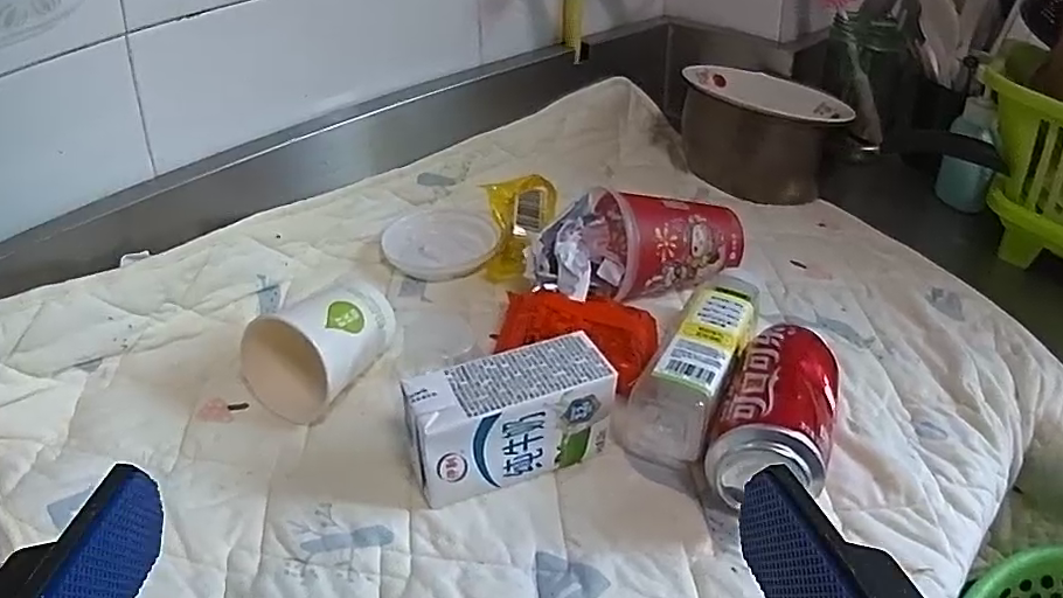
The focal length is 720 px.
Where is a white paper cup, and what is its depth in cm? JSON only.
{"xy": [317, 339], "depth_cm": 40.3}
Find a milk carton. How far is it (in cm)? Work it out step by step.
Position in the image: (509, 432)
Endpoints: (412, 447), (617, 383)
Size in pixels = sqrt((617 - 412)^2 + (447 - 383)^2) = 215 px
Physical size: about 11.1 cm
Distance from the camera = focal length * physical size / size in pixels = 720 * 11.1 / 215 = 37.2 cm
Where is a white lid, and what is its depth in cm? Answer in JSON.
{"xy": [439, 245], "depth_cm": 58.5}
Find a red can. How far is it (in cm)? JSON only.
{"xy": [778, 409], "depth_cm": 33.1}
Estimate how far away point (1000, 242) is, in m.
0.589
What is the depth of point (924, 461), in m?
0.362
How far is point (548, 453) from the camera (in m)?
0.380
